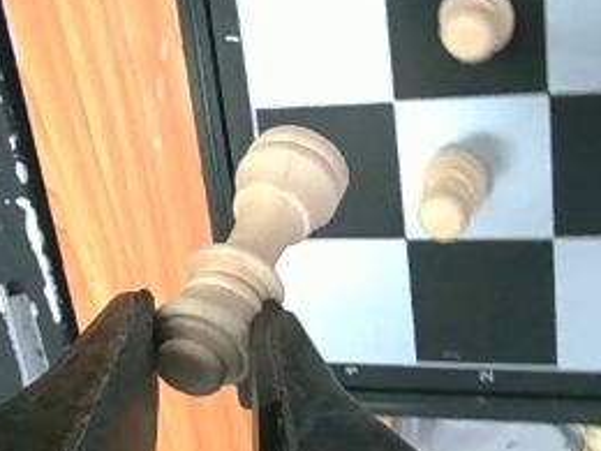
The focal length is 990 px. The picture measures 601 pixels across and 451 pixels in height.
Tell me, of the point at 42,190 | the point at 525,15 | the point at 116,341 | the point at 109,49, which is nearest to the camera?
the point at 116,341

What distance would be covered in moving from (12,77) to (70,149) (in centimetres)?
2.8

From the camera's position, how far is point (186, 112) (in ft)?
0.903

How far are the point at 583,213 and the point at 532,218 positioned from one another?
12 millimetres

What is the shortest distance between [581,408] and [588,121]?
0.075m

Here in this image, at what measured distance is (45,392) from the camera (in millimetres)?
104

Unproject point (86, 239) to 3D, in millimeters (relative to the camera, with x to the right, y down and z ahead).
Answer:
(-66, 4, 300)

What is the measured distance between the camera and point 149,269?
0.298 metres

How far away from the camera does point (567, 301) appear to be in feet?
0.809

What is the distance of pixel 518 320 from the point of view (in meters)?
0.252

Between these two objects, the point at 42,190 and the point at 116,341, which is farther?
the point at 42,190

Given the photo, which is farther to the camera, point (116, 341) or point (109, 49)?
point (109, 49)

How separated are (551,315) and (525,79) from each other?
0.060 meters

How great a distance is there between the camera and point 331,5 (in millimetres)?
232

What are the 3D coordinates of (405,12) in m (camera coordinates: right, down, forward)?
(0.024, -0.049, 0.229)

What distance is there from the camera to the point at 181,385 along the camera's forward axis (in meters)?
0.137

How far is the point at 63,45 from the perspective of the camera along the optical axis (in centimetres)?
27.7

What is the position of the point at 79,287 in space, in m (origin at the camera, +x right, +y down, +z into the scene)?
(-0.069, 0.019, 0.307)

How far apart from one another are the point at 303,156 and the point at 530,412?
132mm

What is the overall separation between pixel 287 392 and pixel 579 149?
14.6 centimetres

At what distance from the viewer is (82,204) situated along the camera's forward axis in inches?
11.63

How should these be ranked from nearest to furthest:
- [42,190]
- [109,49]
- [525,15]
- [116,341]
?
[116,341], [525,15], [109,49], [42,190]
